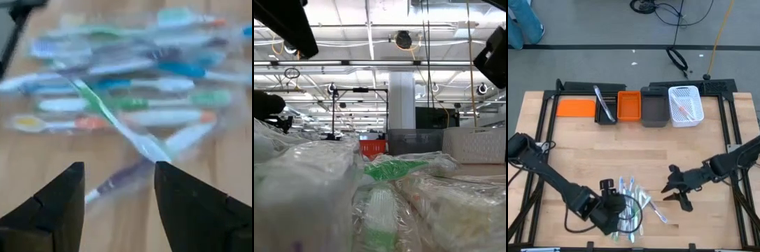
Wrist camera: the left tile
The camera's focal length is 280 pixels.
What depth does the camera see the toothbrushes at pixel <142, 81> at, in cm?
24.8
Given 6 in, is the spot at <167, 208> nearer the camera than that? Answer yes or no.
Yes
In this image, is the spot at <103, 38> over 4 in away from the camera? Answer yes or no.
Yes
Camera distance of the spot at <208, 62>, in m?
0.251
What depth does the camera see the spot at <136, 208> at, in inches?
8.2
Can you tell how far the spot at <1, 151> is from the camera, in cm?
26.1
